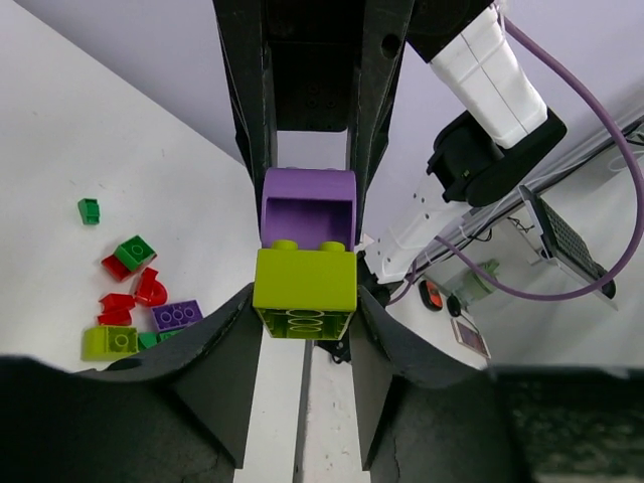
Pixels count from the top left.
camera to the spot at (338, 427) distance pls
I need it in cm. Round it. Approx. 57 cm
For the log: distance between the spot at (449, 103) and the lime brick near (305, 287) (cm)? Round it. Approx. 74 cm
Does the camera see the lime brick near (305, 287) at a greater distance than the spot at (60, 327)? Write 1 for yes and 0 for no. 0
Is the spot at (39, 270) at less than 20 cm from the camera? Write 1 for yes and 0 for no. 0
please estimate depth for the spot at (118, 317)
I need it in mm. Approx. 432 mm
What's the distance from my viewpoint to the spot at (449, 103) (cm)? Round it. Approx. 76 cm
